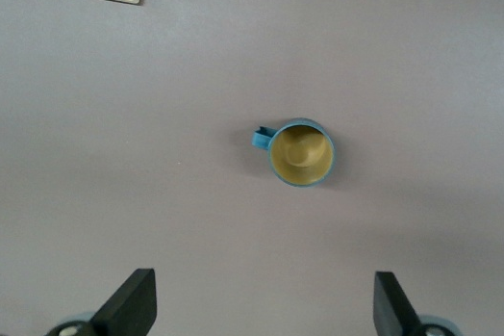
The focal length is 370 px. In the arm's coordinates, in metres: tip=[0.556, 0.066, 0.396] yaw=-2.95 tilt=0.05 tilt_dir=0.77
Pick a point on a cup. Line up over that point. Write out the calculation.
Cup: pixel (300, 147)
Where the gripper would land: (293, 146)
Offset right in the picture: about 0.011 m
Offset up in the picture: about -0.002 m
Picture right, in the arm's axes = (cos(yaw), sin(yaw)) = (cos(-2.95), sin(-2.95)) = (-0.982, -0.190)
Picture up, in the arm's axes = (-sin(yaw), cos(yaw)) = (0.190, -0.982)
Move = offset right * picture right + offset up * picture up = 0.011 * (-0.982, -0.190) + (-0.002) * (0.190, -0.982) = (-0.011, 0.000) m
New position = tip + move = (0.556, 0.066) + (-0.011, 0.000) = (0.545, 0.066) m
Distance to move = sqrt((-0.011)^2 + 0.000^2) = 0.011 m
Lined up already (within 0.02 m)? 0.011 < 0.02, so yes
